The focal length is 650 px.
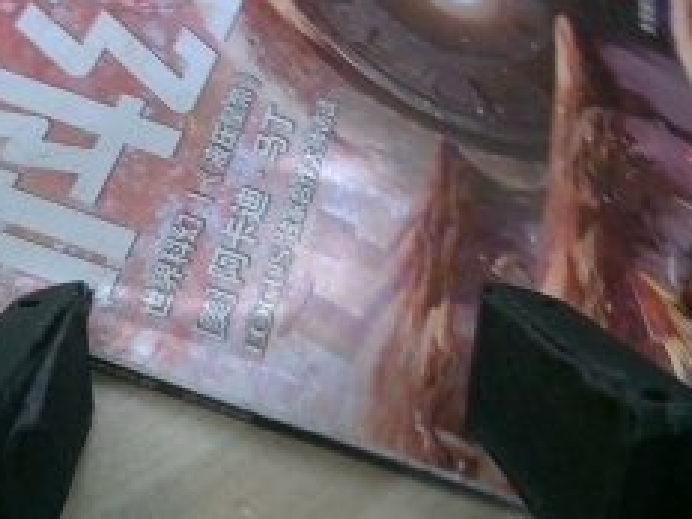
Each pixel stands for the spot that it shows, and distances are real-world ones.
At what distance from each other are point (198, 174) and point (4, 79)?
0.130ft

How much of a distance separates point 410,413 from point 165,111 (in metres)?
0.068

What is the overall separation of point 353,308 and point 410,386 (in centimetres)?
1.8

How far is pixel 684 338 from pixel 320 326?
6.3 cm

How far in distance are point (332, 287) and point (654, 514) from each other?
0.052 metres

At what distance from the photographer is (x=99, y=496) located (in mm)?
93

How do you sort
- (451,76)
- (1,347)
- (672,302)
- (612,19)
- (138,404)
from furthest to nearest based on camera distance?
1. (612,19)
2. (451,76)
3. (672,302)
4. (138,404)
5. (1,347)

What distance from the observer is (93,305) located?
9.0cm

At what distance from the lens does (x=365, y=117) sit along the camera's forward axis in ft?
0.439

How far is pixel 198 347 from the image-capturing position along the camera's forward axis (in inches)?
4.05

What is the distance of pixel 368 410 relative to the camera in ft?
0.361

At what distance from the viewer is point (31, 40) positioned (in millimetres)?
114

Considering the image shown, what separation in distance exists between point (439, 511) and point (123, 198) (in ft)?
0.240

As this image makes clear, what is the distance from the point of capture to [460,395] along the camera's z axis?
0.341 ft

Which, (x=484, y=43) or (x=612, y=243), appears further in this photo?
(x=484, y=43)

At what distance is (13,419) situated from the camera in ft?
0.201

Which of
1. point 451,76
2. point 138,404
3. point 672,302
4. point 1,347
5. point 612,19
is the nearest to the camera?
point 1,347

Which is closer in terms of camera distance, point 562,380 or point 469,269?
point 562,380

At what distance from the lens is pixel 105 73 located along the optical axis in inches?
4.51

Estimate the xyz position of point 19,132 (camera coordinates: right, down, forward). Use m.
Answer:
(-0.054, -0.021, 0.101)

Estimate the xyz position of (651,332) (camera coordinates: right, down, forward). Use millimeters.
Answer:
(50, 12, 118)

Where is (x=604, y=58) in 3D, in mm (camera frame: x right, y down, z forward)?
(61, -48, 170)

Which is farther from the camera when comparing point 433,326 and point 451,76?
point 451,76
